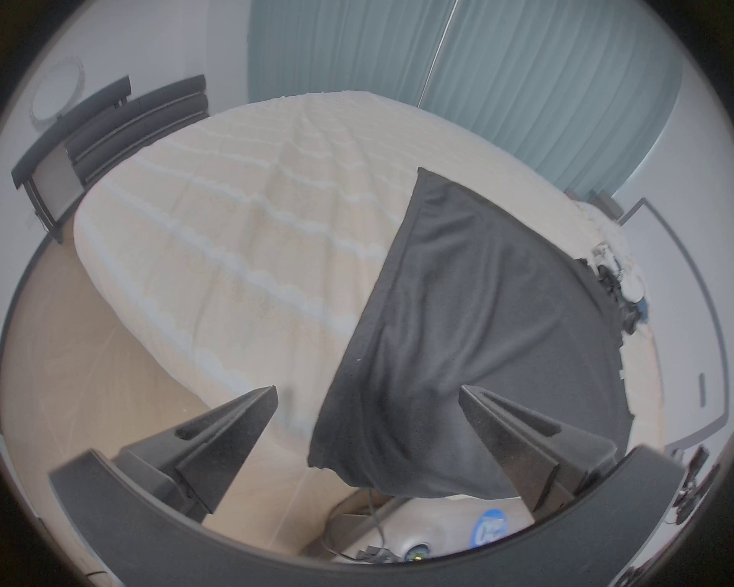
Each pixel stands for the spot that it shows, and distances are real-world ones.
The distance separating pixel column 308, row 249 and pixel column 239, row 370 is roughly 11.8 centimetres.
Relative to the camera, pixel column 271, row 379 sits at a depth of 12.1 centimetres.
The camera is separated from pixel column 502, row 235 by 27.1 centimetres.
